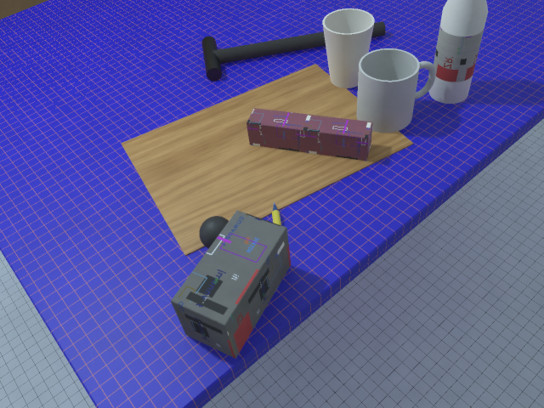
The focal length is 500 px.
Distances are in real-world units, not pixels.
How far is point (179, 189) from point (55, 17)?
65.5 centimetres

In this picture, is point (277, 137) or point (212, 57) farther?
point (212, 57)

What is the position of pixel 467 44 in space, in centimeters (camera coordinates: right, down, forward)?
(27.7, -22.5, 70.9)

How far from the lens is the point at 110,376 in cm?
53.2

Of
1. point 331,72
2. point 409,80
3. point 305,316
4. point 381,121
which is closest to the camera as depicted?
point 305,316

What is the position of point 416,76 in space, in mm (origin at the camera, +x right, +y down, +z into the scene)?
(202, -178, 700)

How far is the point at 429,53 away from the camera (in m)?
0.88

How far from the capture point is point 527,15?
938mm

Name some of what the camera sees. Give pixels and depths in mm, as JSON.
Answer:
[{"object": "cup", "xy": [347, 44], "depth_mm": 763}, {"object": "box", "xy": [234, 283], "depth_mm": 510}, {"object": "mug", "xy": [389, 95], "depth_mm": 700}]

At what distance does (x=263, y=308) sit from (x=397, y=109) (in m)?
0.35

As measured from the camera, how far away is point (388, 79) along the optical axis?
77.5 centimetres

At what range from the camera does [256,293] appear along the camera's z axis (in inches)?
20.85

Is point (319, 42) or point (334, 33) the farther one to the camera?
point (319, 42)

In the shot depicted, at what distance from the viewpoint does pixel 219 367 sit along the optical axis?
528 mm

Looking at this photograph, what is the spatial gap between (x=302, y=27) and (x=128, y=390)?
738mm

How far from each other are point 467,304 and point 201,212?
90.5cm

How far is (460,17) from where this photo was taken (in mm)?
684

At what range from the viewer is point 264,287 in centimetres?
54.8
